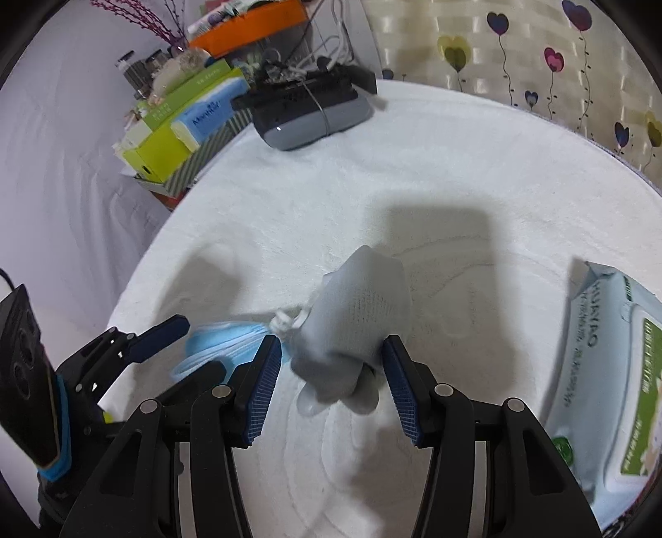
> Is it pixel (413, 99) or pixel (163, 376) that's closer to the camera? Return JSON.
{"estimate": "pixel (163, 376)"}
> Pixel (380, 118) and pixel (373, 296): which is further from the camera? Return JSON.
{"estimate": "pixel (380, 118)"}
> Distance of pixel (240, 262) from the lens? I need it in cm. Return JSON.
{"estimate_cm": 21.2}
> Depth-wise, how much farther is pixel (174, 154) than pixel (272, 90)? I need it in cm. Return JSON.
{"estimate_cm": 12.7}
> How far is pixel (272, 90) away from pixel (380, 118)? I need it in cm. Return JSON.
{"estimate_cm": 13.0}
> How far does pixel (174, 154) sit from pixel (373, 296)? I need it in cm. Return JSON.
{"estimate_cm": 43.5}
